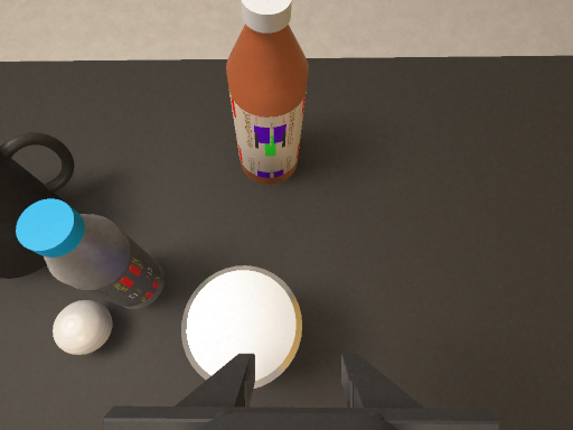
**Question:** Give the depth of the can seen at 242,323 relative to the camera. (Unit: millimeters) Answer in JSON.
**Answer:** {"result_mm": 229}

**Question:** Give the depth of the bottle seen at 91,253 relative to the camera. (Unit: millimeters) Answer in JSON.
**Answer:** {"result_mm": 227}

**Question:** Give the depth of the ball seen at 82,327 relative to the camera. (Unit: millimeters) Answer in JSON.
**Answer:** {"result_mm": 290}

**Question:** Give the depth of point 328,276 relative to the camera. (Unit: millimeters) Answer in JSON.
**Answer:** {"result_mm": 354}

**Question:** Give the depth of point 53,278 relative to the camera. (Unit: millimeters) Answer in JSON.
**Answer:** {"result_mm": 344}

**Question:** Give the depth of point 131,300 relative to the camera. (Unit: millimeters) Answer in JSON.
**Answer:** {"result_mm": 305}

